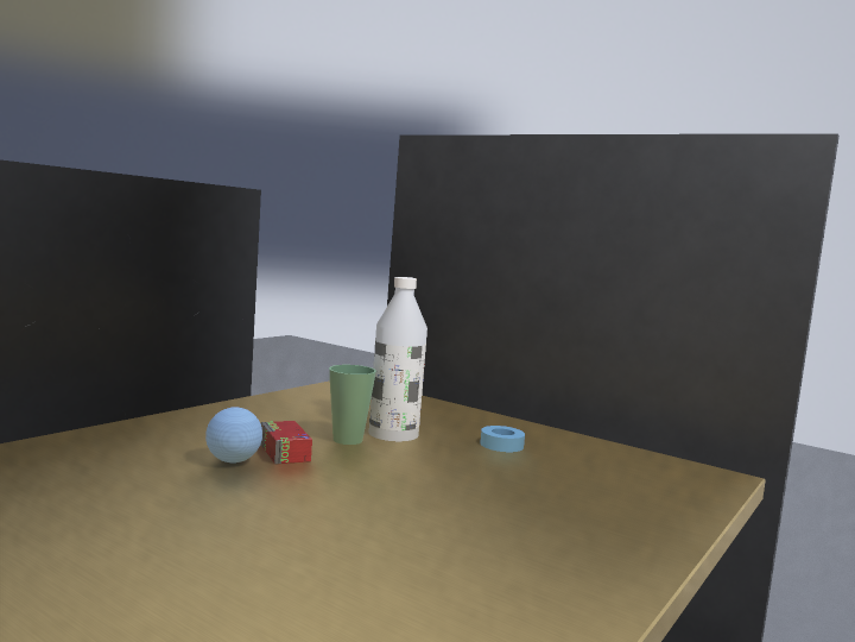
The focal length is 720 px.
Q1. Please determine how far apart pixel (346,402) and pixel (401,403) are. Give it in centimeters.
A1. around 8.1 centimeters

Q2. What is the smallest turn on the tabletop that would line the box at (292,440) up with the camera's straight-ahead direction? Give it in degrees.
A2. around 26°

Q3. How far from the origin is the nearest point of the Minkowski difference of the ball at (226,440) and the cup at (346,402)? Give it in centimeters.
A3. around 11.2 centimeters

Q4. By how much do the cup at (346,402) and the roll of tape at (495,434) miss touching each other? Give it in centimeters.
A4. around 15.9 centimeters

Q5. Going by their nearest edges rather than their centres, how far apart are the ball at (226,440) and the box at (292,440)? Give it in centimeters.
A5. around 1.2 centimeters

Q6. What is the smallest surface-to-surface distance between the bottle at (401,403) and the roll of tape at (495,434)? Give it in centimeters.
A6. around 8.6 centimeters

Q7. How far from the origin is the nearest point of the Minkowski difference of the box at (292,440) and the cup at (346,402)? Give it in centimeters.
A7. around 4.9 centimeters

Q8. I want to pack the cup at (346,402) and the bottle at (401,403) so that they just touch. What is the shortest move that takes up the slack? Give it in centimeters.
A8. around 0.9 centimeters

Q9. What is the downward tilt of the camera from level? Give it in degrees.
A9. around 7°

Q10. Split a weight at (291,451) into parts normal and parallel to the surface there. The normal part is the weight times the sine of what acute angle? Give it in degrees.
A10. around 0°

